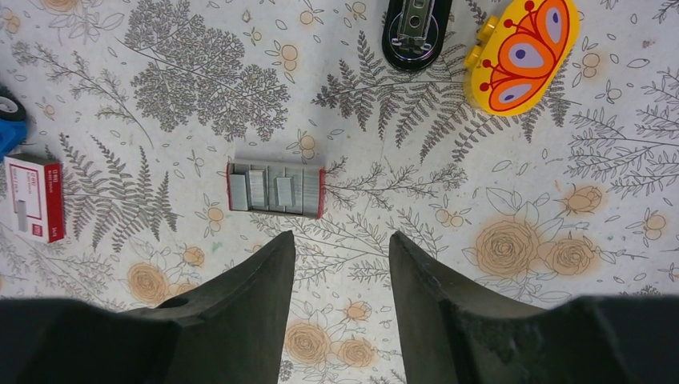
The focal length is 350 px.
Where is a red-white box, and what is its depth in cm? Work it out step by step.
Location: (34, 172)
Edge pixels: (32, 156), (37, 240)
Span in pixels = sqrt((37 - 32)^2 + (240 - 156)^2) = 84 px
Actual span: about 7.0 cm
Distance = focal length * actual span / span in pixels = 350 * 7.0 / 84 = 29.2 cm
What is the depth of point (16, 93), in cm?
27.2
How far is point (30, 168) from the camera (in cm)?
27.0
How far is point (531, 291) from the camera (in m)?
0.240
